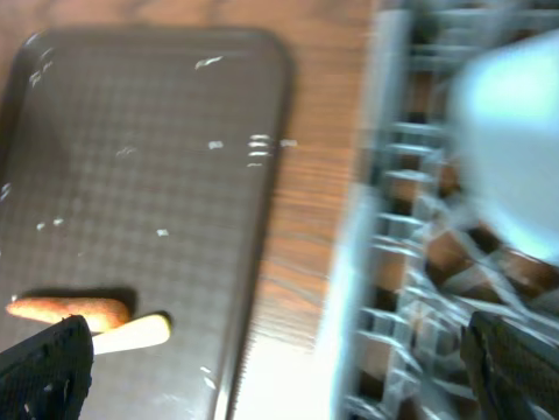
tool tip to the brown tray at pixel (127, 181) along axis:
25.2 cm.
left or right from the jaws to the brown tray:
Left.
